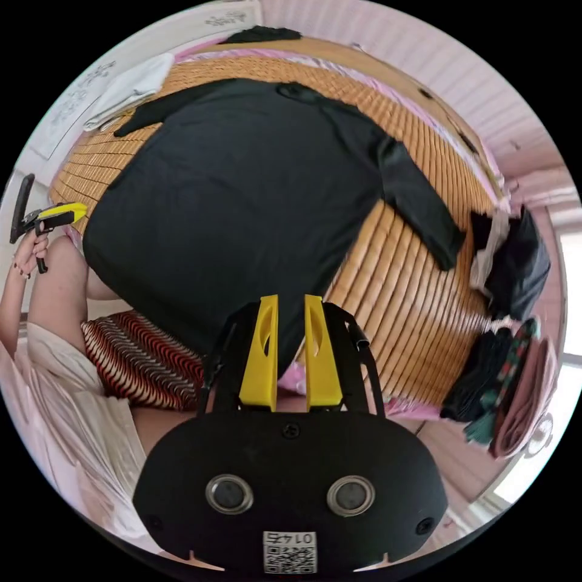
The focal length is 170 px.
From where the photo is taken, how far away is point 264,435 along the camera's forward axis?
4.1cm

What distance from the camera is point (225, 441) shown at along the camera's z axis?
3.9cm

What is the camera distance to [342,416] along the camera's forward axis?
4.6cm
